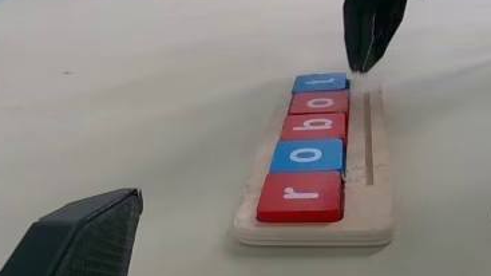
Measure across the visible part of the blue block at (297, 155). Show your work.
Physical size ≈ 3.1 cm
Endpoints: (273, 157), (342, 154)
Size in pixels = √((342 − 273)² + (157 − 154)²) = 69 px
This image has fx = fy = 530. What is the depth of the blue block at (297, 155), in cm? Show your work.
Distance from the camera = focal length × physical size ÷ size in pixels = 530 × 3.1 ÷ 69 = 23.8 cm
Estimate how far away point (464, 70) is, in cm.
31.4
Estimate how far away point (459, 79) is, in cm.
30.5
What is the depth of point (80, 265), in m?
0.071
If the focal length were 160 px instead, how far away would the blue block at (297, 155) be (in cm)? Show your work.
Distance from the camera = focal length × physical size ÷ size in pixels = 160 × 3.1 ÷ 69 = 7.2 cm
